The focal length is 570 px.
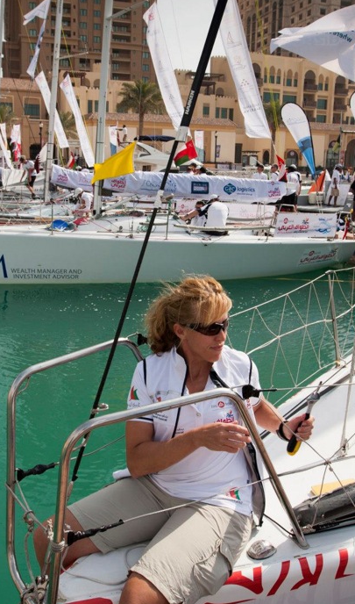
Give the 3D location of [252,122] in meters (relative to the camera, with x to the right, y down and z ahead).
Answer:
(1.46, -3.51, 11.02)

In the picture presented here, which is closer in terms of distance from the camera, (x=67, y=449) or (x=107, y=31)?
(x=67, y=449)

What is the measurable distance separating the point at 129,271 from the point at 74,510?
329 inches

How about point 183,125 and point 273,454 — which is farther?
point 273,454

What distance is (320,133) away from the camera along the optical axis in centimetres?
5748

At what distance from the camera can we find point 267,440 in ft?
10.6

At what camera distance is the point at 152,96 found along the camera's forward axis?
156ft

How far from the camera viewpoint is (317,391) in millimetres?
3272

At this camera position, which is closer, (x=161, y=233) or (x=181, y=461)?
(x=181, y=461)

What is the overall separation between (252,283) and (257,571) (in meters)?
9.46

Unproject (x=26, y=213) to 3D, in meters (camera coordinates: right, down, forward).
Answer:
(-3.32, -1.96, 12.64)

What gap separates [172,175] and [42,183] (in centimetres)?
503

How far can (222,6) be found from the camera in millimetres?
2212

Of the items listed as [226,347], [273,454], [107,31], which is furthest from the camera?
[107,31]

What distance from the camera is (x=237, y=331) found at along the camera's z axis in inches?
319

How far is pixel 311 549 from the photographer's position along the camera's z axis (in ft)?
6.87

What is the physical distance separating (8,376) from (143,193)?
23.1 ft

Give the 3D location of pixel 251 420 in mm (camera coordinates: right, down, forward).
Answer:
(243, 385, 1903)

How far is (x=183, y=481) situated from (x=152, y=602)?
17.8 inches

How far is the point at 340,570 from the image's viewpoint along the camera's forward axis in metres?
2.04

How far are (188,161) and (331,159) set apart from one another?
4524cm

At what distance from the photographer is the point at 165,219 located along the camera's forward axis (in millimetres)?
11603

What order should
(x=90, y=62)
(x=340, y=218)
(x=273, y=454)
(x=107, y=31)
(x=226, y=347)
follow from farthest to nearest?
1. (x=90, y=62)
2. (x=340, y=218)
3. (x=107, y=31)
4. (x=273, y=454)
5. (x=226, y=347)
